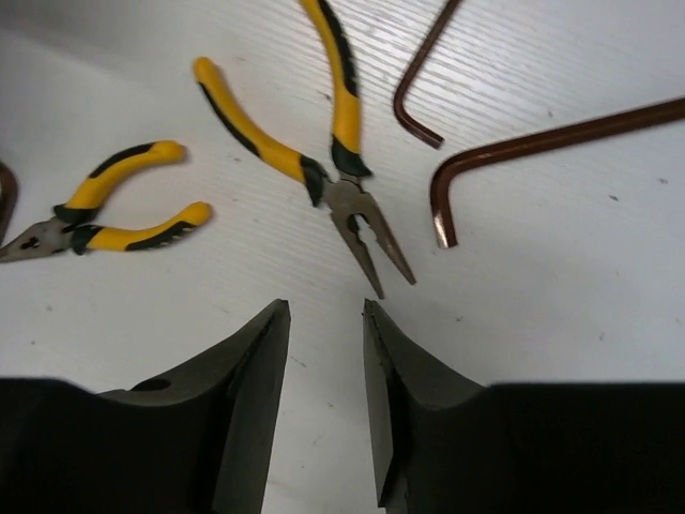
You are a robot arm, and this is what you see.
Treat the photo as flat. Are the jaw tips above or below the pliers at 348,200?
The jaw tips appear below the pliers at 348,200 in the photo.
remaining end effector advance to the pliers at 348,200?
Still 8.2 centimetres.
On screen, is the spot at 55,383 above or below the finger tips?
The spot at 55,383 appears below the finger tips in the 2D image.
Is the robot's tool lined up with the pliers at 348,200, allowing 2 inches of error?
Yes.
